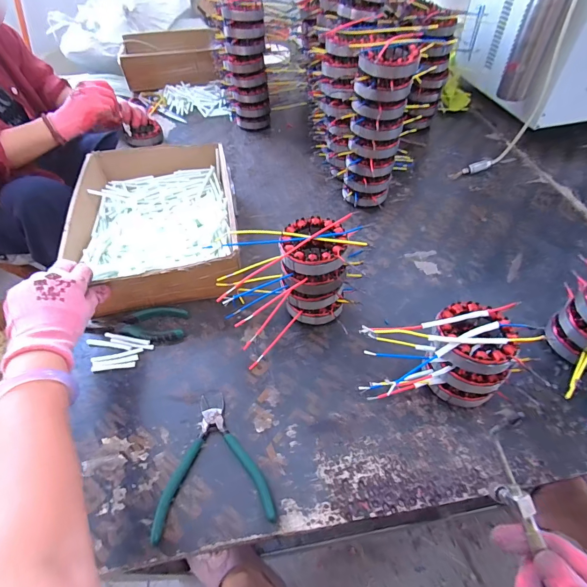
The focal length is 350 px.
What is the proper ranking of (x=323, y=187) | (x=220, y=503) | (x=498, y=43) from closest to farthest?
(x=220, y=503) → (x=323, y=187) → (x=498, y=43)

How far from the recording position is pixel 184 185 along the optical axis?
0.686 metres

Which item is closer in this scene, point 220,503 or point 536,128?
point 220,503

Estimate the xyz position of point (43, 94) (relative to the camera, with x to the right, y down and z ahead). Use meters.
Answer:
(-0.617, -0.491, 0.874)

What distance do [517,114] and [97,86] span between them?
2.996ft

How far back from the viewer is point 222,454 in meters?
0.405

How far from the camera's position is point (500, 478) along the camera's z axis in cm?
38.5

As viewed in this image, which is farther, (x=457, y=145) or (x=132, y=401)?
(x=457, y=145)

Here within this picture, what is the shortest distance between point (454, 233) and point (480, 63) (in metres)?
0.571

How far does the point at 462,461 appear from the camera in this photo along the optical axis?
1.305 feet

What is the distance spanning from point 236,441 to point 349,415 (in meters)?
0.139

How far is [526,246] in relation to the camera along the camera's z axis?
0.620 meters

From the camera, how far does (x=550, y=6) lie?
0.653 m

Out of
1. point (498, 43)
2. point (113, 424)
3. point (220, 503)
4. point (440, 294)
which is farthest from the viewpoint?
point (498, 43)

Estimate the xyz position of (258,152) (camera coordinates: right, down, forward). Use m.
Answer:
(-0.083, -0.333, 0.835)

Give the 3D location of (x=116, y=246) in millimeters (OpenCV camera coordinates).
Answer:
(-270, -72, 538)

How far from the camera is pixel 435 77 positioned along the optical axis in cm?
79.3

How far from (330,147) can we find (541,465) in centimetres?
61.2

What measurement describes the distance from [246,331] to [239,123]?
2.062ft

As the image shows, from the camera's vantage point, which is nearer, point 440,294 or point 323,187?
point 440,294

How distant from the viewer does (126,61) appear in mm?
963

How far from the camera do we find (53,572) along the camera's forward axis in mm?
210

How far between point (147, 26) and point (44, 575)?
1474 millimetres
